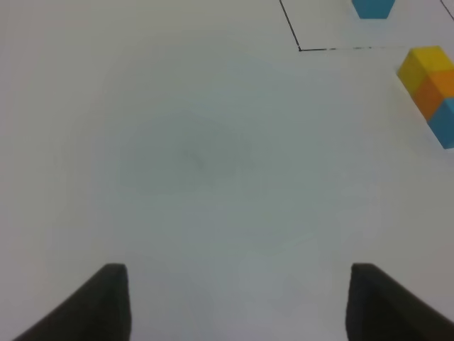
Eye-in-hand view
Input: I'm aiming for the yellow block at column 423, row 60: left or right from here?
Output: right
Input: How far must the arm move sideways so the gripper is aligned with the orange block at column 437, row 87, in meters?
Output: right: 0.216 m
Input: How far should the end effector advance along its axis to be level with the orange block at column 437, row 87, in meters?
Output: 0.353 m
